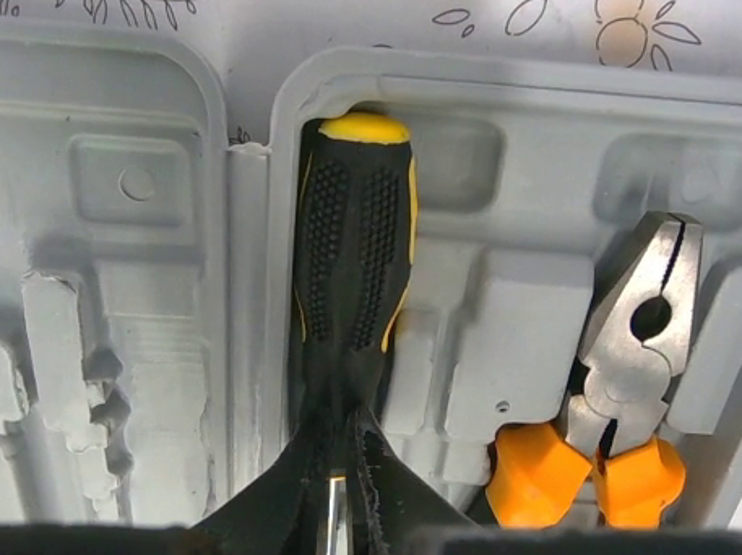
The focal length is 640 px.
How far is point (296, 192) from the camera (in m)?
0.124
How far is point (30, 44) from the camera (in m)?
0.112
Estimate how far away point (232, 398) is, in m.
0.148
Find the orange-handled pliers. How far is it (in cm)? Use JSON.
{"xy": [634, 348], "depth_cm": 14.3}
